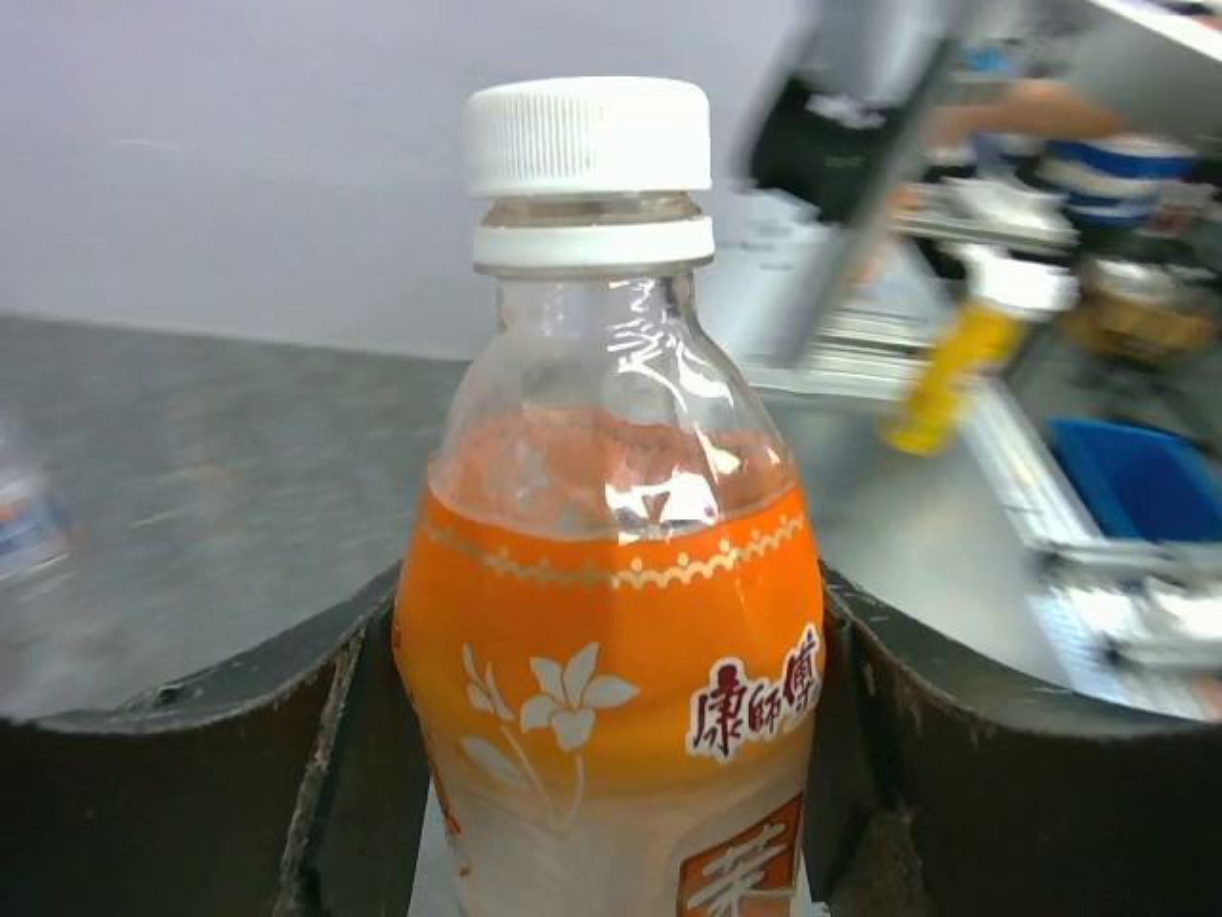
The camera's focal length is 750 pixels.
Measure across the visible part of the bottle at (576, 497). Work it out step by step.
Real span: about 4.7 cm
Edge pixels: (422, 497), (800, 497)
Span in pixels = 800 - 422 = 378 px
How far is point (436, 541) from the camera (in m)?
0.09
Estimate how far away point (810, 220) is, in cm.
48.4
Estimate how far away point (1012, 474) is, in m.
0.86
